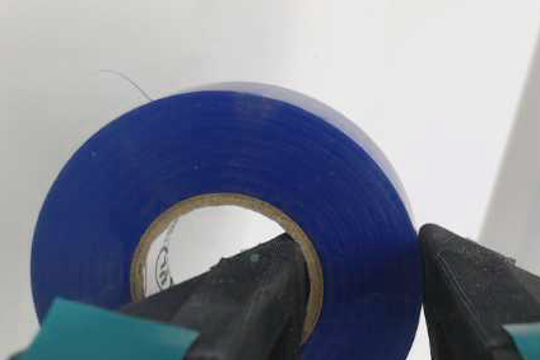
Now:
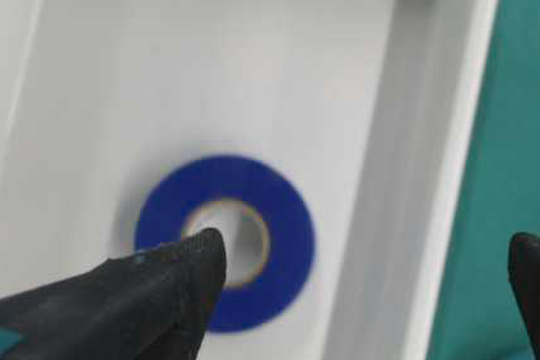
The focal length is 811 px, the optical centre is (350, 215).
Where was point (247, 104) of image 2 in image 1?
[326, 34]
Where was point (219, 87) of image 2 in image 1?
[283, 1]
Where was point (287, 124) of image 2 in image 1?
[387, 70]
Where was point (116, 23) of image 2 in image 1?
out of view
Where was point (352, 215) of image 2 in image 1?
[477, 226]
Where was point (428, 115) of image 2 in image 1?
out of view
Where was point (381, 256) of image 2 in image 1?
hidden
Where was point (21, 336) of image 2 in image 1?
on the gripper
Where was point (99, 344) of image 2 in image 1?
on the gripper
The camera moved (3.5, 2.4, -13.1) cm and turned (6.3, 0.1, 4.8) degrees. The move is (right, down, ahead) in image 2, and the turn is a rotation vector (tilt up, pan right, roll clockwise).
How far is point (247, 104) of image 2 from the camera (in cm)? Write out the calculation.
In image 1: (326, 34)
Lens distortion: small
Corrected for the turn = (326, 34) rotated by (-6.3, -0.1, -4.8) degrees = (314, 128)
Parallax in x = 314 − 247 = 67 px
Pixels from centre = 314 − 350 = -36 px
Depth = (focal length × move right − pixels from centre × move ahead) / parallax = (811 × 3.5 − (-36) × (-13.1)) / 67 = (2838.5 − 471.6) / 67 = 2366.9 / 67 = 35.3 cm
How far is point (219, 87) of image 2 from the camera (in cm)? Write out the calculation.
In image 1: (283, 1)
Lens distortion: small
Corrected for the turn = (283, 1) rotated by (-6.3, -0.1, -4.8) degrees = (269, 100)
Parallax in x = 269 − 219 = 50 px
Pixels from centre = 269 − 350 = -81 px
Depth = (focal length × move right − pixels from centre × move ahead) / parallax = (811 × 3.5 − (-81) × (-13.1)) / 50 = (2838.5 − 1061.1) / 50 = 1777.4 / 50 = 35.5 cm
